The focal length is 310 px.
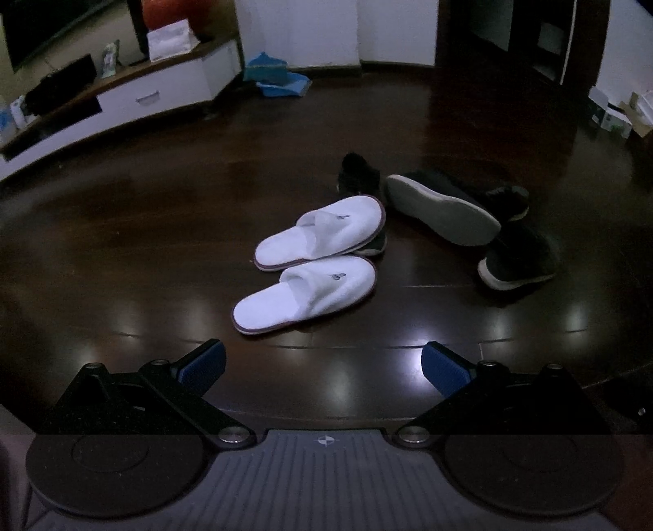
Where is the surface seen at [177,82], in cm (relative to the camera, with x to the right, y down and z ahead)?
(-60.7, -78.0, 94.9)

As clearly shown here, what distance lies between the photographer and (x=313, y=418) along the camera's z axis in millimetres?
424

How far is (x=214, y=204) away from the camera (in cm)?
74.1

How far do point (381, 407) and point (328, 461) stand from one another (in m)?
0.415

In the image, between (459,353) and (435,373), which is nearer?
(435,373)

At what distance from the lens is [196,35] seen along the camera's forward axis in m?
0.901

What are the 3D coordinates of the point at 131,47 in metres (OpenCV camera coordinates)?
(-1.007, -1.168, 0.989)

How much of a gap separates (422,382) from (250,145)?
859 mm

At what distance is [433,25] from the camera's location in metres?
1.096

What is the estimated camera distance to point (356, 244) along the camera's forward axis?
557 millimetres

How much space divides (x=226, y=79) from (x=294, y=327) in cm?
122.9

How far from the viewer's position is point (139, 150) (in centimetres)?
104.3

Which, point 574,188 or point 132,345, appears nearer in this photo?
point 132,345

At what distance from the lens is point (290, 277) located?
21.32 inches

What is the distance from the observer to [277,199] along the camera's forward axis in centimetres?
73.0

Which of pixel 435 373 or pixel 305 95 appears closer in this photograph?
pixel 435 373

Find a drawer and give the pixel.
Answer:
(156, 92)

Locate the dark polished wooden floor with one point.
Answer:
(122, 244)

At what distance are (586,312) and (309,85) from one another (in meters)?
1.427
